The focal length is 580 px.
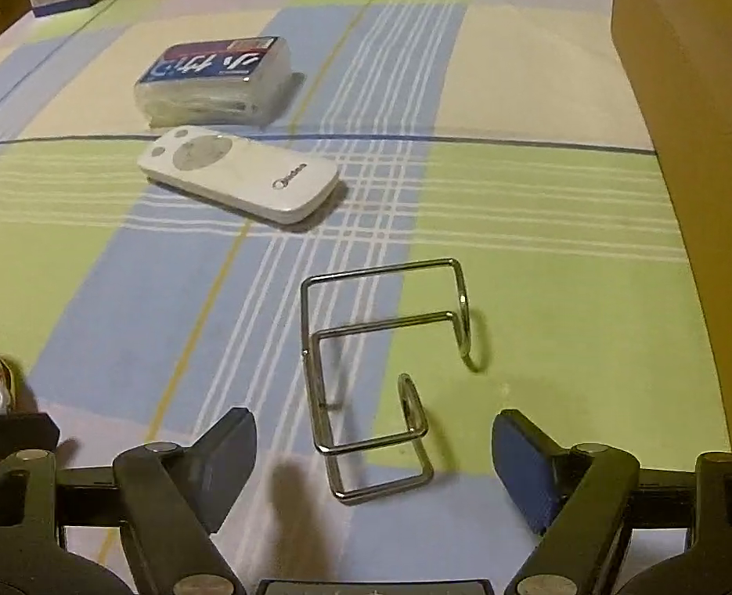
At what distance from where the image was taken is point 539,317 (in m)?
0.205

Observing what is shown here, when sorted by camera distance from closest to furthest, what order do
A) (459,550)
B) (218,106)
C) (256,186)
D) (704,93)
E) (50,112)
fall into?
(459,550)
(704,93)
(256,186)
(218,106)
(50,112)

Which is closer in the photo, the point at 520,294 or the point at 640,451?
the point at 640,451

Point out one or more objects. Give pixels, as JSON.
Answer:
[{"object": "bent wire rack", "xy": [381, 322]}]

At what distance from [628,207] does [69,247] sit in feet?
0.867

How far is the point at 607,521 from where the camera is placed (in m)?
0.071

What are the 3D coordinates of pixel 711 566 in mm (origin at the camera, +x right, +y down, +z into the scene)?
(41, 32, 56)

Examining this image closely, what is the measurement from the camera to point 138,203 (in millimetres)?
279

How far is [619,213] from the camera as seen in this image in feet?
0.773

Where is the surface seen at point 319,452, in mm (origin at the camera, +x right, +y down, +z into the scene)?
(-15, 49, 181)

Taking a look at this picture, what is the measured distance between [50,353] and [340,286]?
126mm

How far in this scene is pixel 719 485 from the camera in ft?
0.240

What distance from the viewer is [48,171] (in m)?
0.313

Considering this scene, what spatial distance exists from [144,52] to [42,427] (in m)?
0.330

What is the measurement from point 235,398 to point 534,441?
0.390 feet

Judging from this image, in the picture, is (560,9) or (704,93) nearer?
(704,93)

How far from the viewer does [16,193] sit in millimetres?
303

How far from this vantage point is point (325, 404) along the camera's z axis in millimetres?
193
